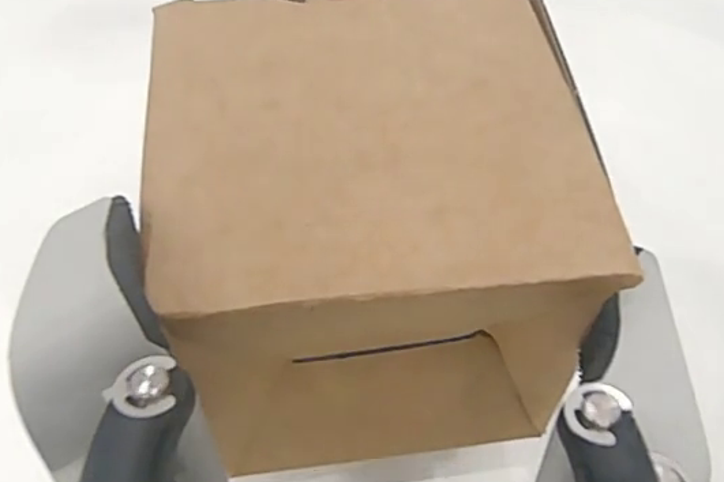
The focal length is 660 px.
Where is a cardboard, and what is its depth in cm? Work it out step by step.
Pixel: (389, 243)
Edges: (144, 244), (611, 193)
Apparent size = √((611 - 144)² + (244 - 193)²) = 470 px
Physical size ≈ 7.6 cm
Distance = focal length · physical size / apparent size = 660 · 7.6 / 470 = 10.7 cm
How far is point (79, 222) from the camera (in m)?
0.101
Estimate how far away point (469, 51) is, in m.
0.125
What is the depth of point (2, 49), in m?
0.297
